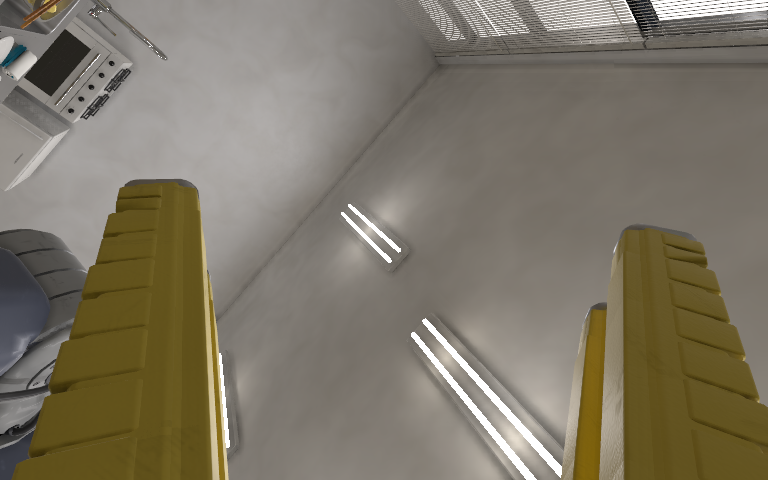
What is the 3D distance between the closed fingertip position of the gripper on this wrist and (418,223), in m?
3.254

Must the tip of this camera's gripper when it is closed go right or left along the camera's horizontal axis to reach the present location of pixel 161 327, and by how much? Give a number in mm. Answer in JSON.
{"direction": "left", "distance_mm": 46}

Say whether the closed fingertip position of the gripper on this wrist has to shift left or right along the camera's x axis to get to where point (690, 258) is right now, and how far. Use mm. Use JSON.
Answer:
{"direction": "right", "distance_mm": 72}

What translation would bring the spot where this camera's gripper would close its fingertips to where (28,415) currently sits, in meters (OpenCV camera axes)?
(-0.316, 0.147, 0.255)

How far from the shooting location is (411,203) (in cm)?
363.2

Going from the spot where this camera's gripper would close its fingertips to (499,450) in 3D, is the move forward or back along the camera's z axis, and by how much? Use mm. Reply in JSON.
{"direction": "forward", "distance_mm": 1727}

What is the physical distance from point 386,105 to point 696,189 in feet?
11.255

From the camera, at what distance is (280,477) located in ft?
9.092

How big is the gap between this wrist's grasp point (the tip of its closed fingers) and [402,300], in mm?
2856

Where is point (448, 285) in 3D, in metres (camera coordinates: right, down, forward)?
(0.385, 0.272, 2.752)

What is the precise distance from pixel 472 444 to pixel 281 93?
367.4 cm

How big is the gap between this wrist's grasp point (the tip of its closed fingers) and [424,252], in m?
2.987

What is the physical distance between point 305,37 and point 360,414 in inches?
137.42

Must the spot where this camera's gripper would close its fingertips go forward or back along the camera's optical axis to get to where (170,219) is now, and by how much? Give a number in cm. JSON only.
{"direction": "back", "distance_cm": 3.4}

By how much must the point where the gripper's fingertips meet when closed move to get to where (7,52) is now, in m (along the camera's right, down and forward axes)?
(-1.234, -0.618, 1.355)

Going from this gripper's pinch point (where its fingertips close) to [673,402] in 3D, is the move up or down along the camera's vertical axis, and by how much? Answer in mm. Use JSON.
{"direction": "down", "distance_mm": 21}

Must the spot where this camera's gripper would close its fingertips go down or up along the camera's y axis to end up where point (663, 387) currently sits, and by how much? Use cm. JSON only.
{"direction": "down", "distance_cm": 1.9}

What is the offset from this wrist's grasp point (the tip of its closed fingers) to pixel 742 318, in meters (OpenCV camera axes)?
(1.233, 0.265, 1.446)

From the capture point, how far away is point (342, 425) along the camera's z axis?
2.666 metres

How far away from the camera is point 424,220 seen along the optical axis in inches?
132.14
